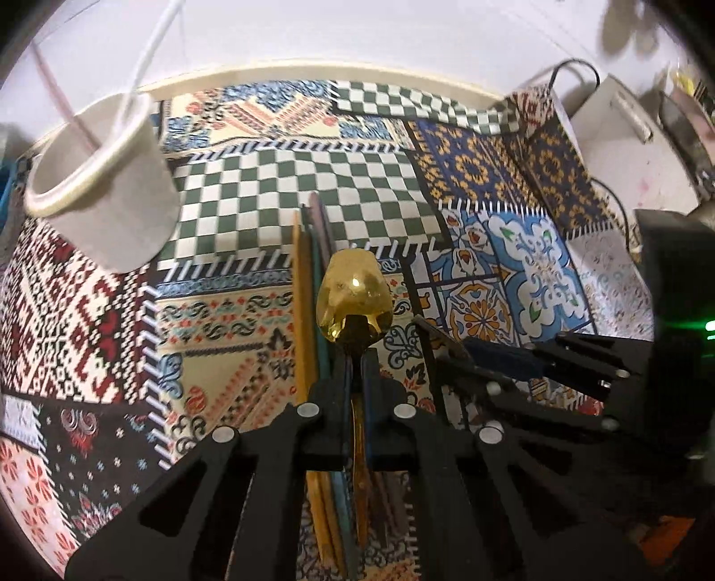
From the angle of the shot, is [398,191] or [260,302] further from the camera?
[398,191]

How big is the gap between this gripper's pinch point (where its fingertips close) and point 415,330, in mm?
56

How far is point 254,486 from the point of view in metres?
0.049

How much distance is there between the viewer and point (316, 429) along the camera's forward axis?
0.075 meters

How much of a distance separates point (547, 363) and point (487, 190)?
186 mm

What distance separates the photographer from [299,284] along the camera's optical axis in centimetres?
16.2

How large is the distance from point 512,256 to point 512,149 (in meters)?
0.186

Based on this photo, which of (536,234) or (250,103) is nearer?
(250,103)

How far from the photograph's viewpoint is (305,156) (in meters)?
0.202

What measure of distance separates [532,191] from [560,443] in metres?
0.296

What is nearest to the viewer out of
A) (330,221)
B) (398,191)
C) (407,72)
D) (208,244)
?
(208,244)

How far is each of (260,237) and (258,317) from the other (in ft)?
0.175

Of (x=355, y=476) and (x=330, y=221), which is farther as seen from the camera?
(x=330, y=221)

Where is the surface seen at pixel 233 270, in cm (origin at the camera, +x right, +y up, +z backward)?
(-7.8, 1.1, -15.8)

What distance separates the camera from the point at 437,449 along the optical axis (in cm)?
6.2

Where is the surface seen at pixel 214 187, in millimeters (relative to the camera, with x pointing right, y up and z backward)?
(-108, 75, -176)

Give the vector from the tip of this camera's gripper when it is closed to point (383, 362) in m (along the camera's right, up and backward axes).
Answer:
(0.015, -0.009, -0.029)

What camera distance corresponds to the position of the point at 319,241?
178mm

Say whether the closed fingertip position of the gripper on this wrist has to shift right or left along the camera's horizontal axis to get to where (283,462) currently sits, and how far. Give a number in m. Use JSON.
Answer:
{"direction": "left", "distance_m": 0.019}

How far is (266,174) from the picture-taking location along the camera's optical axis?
0.189 metres

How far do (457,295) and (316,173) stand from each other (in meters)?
0.140

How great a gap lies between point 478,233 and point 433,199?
0.156ft

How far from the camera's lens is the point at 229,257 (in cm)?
16.1

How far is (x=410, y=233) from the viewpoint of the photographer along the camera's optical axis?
198 mm

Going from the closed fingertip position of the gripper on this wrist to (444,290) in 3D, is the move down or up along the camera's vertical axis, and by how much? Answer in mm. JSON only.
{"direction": "up", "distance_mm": 33}

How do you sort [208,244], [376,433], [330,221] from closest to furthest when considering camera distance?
[376,433], [208,244], [330,221]

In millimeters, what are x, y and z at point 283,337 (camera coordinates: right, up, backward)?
(-43, -28, -152)
